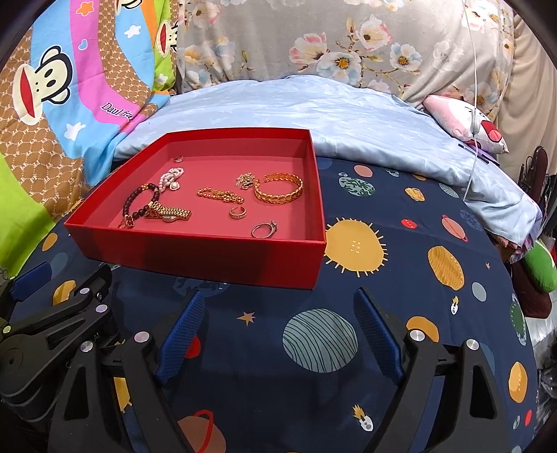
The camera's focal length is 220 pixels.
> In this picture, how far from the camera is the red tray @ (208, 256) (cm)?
14 cm
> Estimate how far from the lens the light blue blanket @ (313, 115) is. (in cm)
45 cm
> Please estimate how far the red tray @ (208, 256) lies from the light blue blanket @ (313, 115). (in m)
0.44 m
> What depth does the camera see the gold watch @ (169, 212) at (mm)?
214 mm
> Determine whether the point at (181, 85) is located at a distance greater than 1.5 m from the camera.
No
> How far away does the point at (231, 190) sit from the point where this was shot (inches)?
10 in
